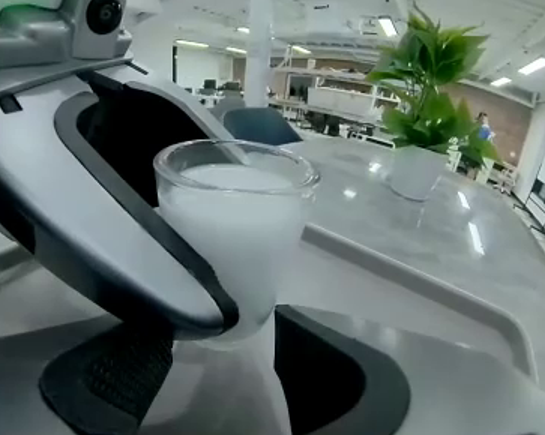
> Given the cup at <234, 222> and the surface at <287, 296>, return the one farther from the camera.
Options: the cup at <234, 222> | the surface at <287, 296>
the surface at <287, 296>
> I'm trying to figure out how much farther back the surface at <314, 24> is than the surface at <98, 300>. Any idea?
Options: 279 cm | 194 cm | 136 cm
194 cm
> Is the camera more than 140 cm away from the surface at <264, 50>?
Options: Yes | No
Yes
